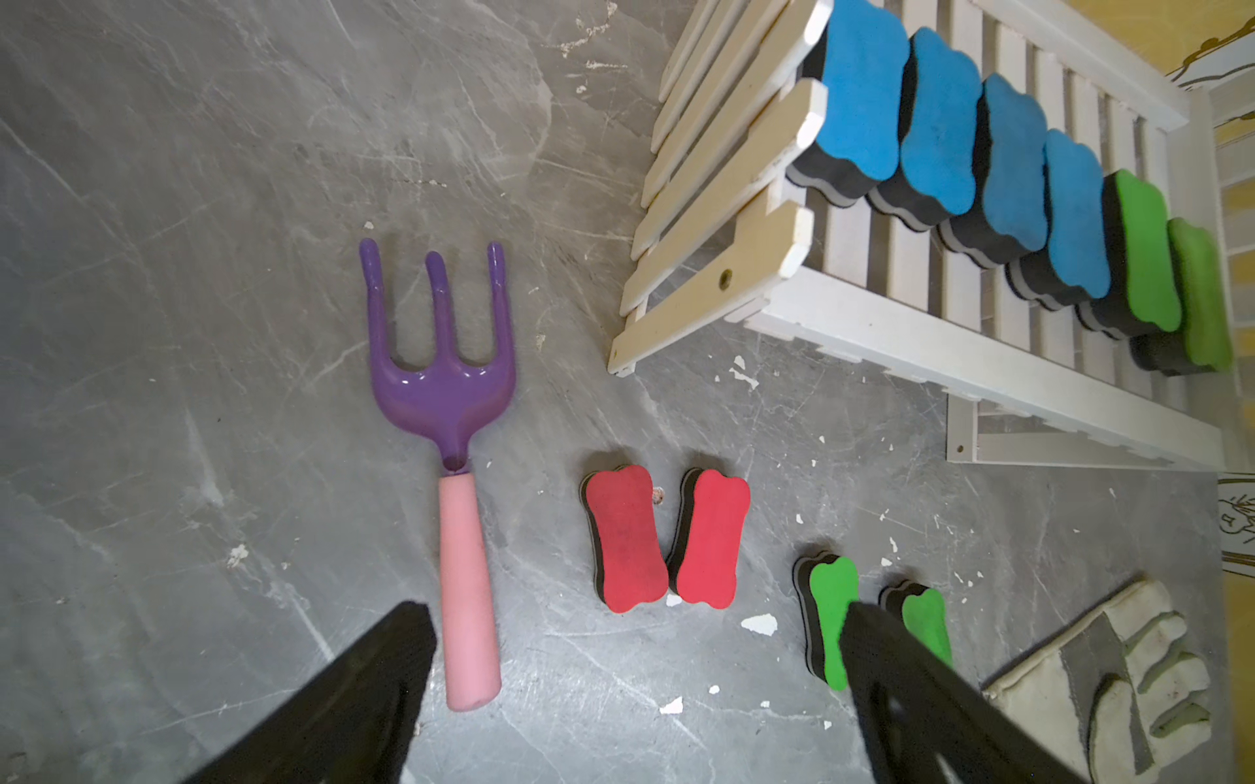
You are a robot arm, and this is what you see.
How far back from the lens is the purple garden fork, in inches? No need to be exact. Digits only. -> 9
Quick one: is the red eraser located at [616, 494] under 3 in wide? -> Yes
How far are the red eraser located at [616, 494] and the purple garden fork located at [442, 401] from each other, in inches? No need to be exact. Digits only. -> 4
